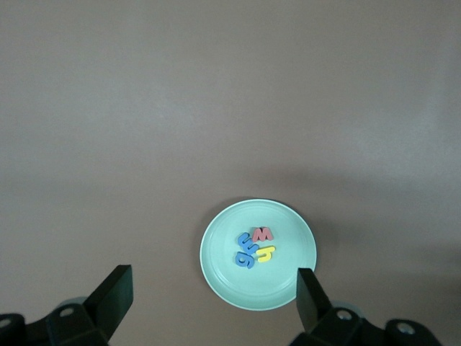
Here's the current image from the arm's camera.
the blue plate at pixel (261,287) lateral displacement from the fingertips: 6.2 cm to the right
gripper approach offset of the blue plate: 32.5 cm
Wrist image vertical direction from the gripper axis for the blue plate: Down
